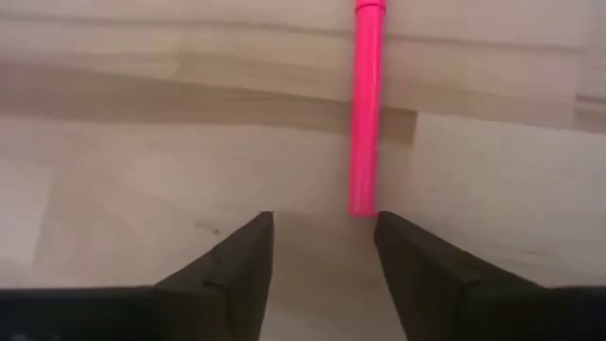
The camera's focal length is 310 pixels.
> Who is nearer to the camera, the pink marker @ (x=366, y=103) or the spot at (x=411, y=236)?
The spot at (x=411, y=236)
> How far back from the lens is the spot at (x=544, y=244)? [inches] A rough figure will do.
4 inches
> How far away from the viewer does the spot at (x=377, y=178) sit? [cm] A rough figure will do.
11 centimeters
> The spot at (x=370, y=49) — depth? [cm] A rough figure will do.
11 centimeters
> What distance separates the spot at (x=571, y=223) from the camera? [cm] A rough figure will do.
10 centimeters
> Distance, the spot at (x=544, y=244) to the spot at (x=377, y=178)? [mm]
57 millimeters
